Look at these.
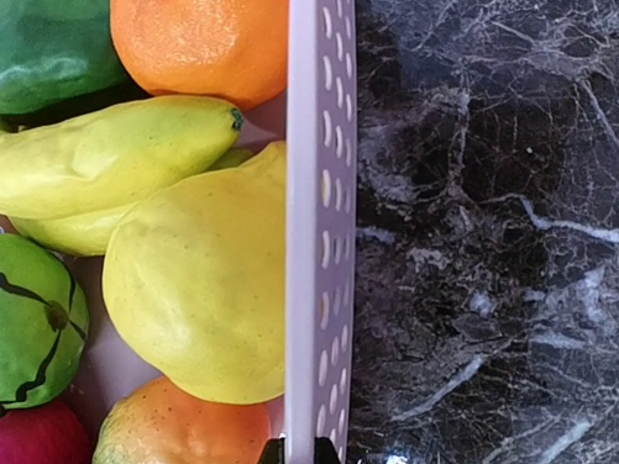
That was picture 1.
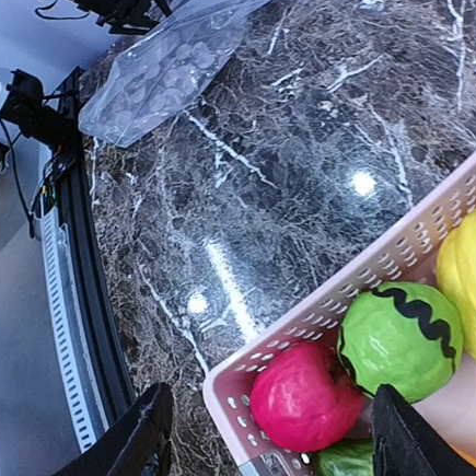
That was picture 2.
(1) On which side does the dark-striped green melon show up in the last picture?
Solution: right
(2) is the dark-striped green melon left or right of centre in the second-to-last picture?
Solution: left
